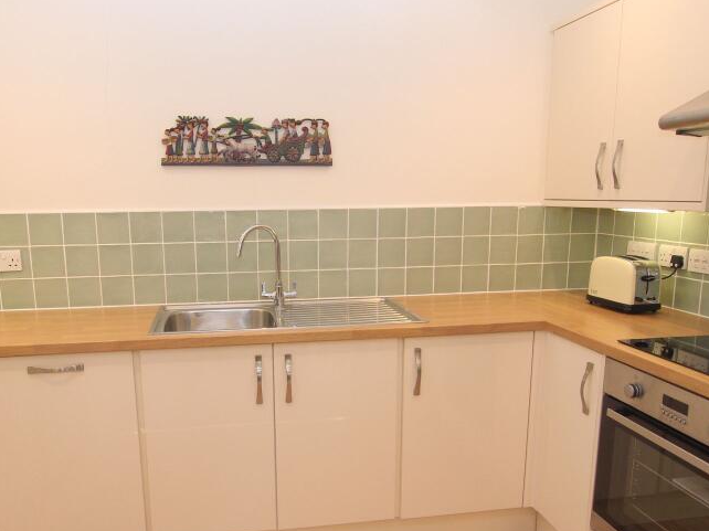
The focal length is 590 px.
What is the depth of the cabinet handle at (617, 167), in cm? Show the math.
Edge pixels: (618, 139), (615, 189)
True size ≈ 18.4 cm
Size in the image = √((618 - 615)² + (189 - 139)²) = 50 px
Distance from the camera = focal length · true size / size in the image = 590 · 18.4 / 50 = 217.1 cm
